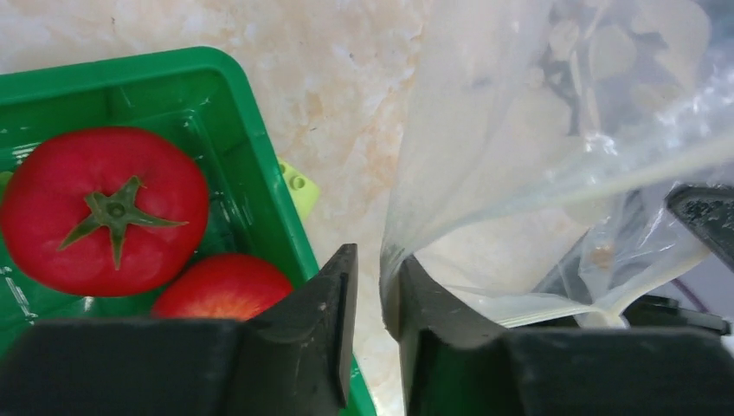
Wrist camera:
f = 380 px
depth reading for the spot at (142, 69): 17.0 cm
depth reading for the spot at (244, 55): 25.7 cm
the spot at (346, 67) distance from lens: 30.4 cm
spatial distance the spot at (244, 55) to the spot at (249, 29): 2.0 cm
farther of the spot at (241, 101) and the spot at (249, 29): the spot at (249, 29)
the spot at (235, 293) distance to camera: 17.7 cm
distance between the spot at (235, 293) and the spot at (9, 229): 8.9 cm
the spot at (142, 69) → the spot at (346, 67) length: 16.7 cm
